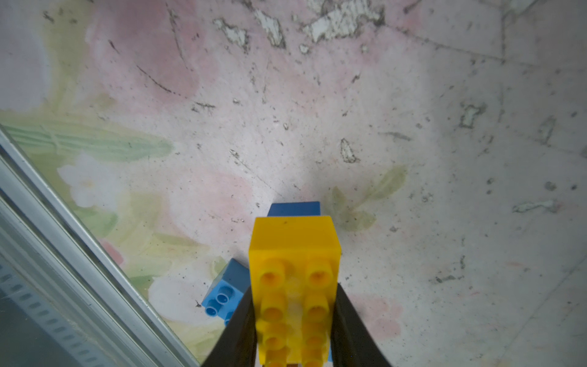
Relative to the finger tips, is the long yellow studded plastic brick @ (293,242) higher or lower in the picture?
Higher.

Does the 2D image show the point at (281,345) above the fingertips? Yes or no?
No.

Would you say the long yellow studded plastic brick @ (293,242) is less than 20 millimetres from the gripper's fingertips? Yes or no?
No.

